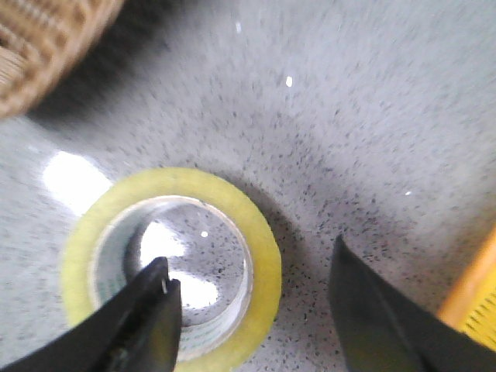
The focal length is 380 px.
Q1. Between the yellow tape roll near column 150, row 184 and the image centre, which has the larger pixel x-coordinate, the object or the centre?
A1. the centre

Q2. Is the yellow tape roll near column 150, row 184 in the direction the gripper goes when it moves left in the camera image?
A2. yes

